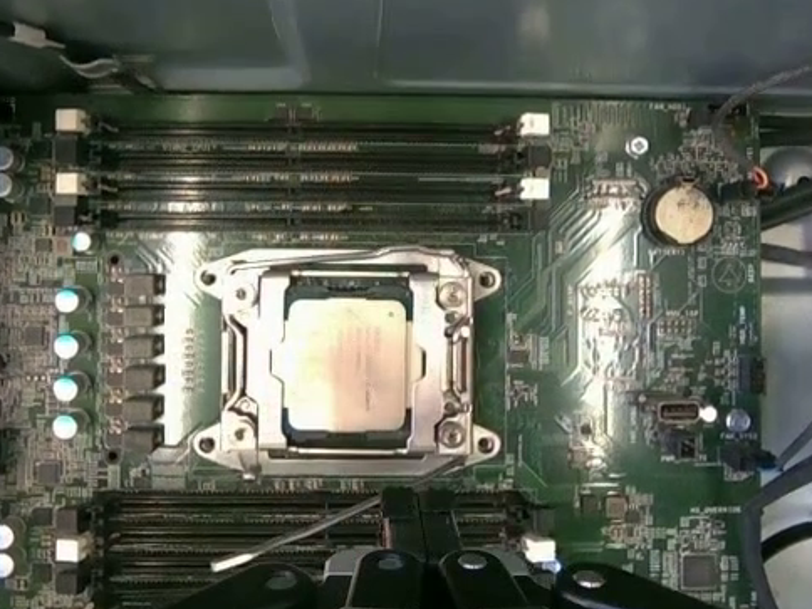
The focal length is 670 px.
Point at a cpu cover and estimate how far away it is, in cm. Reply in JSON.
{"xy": [448, 356], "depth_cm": 22.0}
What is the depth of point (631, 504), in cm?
22.7
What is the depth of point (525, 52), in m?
0.193
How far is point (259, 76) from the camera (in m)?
0.217
